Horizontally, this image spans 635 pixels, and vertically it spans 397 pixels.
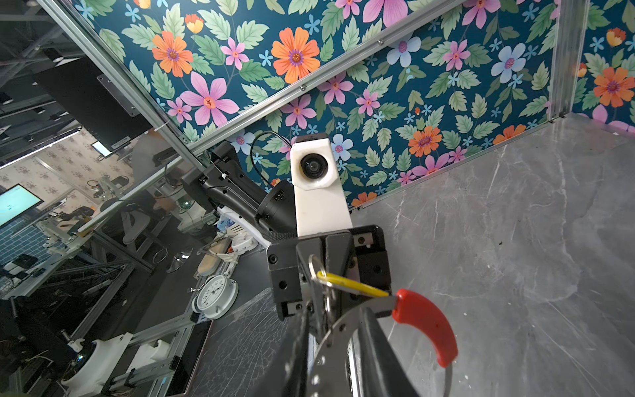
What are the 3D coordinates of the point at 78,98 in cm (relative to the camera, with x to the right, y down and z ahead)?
(-66.7, -22.8, 58.4)

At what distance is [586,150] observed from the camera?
0.521 meters

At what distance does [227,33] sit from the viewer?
1.706 ft

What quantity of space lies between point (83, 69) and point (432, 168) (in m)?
1.037

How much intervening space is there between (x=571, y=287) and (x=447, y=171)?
1.228 feet

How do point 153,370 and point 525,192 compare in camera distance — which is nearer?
point 525,192

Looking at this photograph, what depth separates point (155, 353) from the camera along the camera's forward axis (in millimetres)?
657

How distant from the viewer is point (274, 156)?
708 millimetres

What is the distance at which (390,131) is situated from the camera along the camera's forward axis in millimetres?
685

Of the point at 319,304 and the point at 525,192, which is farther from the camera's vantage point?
the point at 525,192

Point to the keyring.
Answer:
(343, 321)

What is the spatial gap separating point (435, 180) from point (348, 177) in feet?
0.887

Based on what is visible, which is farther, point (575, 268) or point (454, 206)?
point (454, 206)

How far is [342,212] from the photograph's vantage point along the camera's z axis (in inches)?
7.73

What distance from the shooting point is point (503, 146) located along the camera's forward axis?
648mm

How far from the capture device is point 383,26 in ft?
1.761

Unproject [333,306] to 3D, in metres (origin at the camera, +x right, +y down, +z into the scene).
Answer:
(0.000, 0.057, 0.118)

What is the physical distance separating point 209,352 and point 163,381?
0.137 metres
